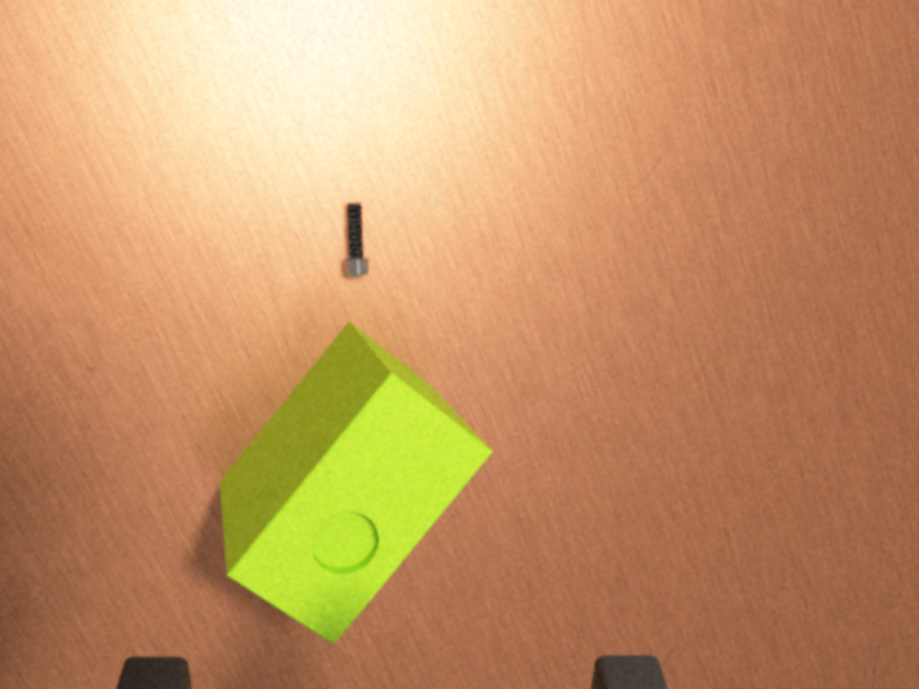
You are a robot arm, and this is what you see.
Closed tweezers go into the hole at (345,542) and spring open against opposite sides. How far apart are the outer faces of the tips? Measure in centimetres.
1.8 centimeters.

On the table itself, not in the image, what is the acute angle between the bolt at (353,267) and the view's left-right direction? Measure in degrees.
90 deg.

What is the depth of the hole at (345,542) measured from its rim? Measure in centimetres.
0.4 centimeters.

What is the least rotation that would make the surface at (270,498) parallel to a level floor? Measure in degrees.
90 deg.

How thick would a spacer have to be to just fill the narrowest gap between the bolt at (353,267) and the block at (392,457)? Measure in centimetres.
1.6 centimeters.

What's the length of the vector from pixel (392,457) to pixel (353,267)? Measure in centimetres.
7.4 centimeters.

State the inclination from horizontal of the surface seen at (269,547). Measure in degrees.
0 deg.

